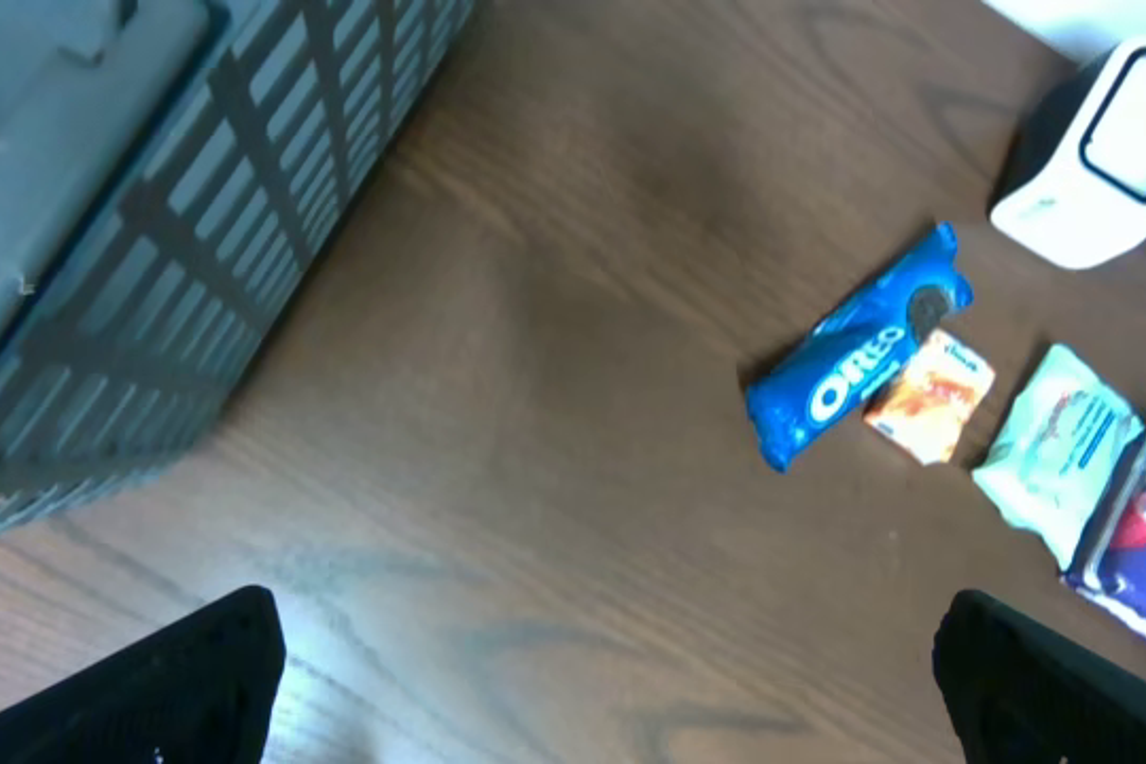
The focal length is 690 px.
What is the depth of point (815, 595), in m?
0.423
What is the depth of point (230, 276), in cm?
23.3
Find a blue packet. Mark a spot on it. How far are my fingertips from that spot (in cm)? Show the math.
Where the fingertips would meet: at (598, 627), depth ≈ 9.5 cm
Blue packet: at (858, 349), depth ≈ 41.1 cm
Forward = object depth − fingertip depth = 41.1 − 9.5 = 31.6 cm
Right of the fingertips ≈ 15.2 cm
Down from the fingertips ≈ -5.4 cm
Total distance = √(forward² + right² + down²) = √(31.6² + 15.2² + (-5.4)²) = 35.5 cm
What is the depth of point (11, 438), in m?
0.156
